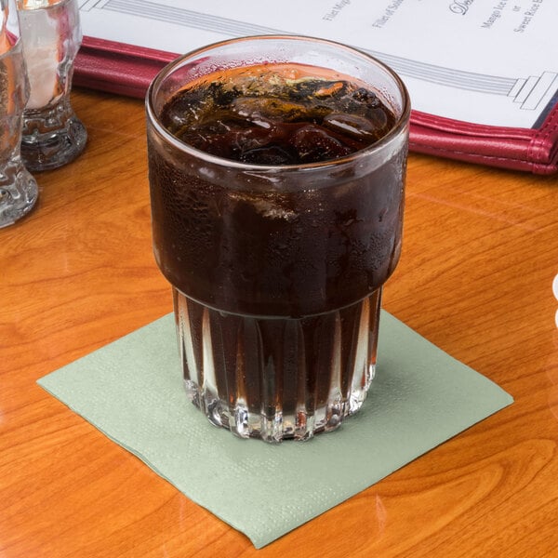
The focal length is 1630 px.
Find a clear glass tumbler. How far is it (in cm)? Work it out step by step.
Pixel: (277, 240)
Opposite edges: (277, 441), (280, 36)
Size in pixels = sqrt((280 - 277)**2 + (441 - 36)**2) = 405 px
Physical size ~ 13.8 cm
Distance = focal length * physical size / size in pixels = 1630 * 13.8 / 405 = 55.5 cm
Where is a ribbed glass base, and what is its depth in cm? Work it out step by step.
Pixel: (277, 367)
Opposite edges: (182, 365), (374, 367)
Size in pixels = sqrt((374 - 182)**2 + (367 - 365)**2) = 192 px
Physical size ~ 6.9 cm
Distance = focal length * physical size / size in pixels = 1630 * 6.9 / 192 = 58.6 cm
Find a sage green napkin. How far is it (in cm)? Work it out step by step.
Pixel: (261, 468)
Opposite edges: (38, 382), (507, 405)
Size in pixels = sqrt((507 - 38)**2 + (405 - 382)**2) = 470 px
Physical size ~ 17.0 cm
Distance = focal length * physical size / size in pixels = 1630 * 17.0 / 470 = 59.0 cm
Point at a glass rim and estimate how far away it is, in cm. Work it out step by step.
Pixel: (272, 168)
Opposite edges: (145, 105), (409, 111)
Size in pixels = sqrt((409 - 145)**2 + (111 - 105)**2) = 264 px
Physical size ~ 8.7 cm
Distance = focal length * physical size / size in pixels = 1630 * 8.7 / 264 = 53.7 cm
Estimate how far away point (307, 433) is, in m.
0.589
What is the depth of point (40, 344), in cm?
63.4
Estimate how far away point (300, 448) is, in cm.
58.5
